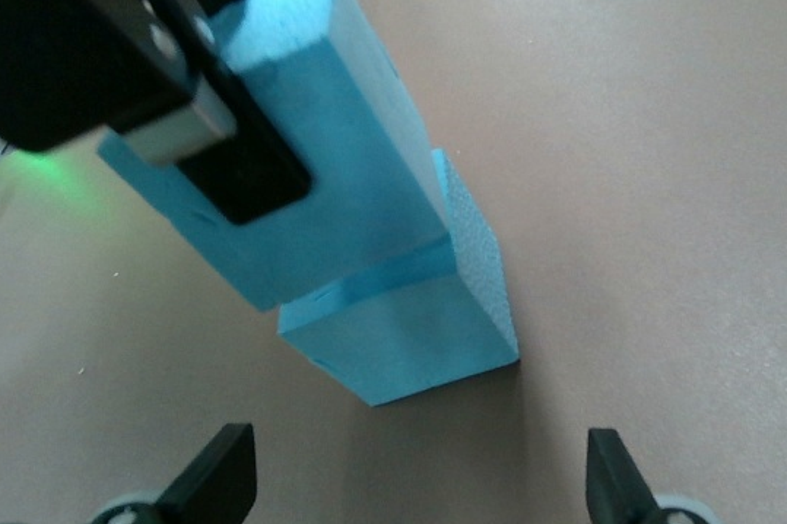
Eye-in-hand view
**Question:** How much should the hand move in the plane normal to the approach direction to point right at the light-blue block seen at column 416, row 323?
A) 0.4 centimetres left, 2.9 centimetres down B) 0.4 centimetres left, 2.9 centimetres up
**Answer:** B

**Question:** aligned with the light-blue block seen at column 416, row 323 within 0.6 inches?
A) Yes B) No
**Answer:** B

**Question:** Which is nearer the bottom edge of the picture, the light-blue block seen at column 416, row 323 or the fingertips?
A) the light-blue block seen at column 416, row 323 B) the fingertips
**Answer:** B

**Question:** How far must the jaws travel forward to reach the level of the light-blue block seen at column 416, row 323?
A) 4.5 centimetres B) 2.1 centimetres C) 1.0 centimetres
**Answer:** B

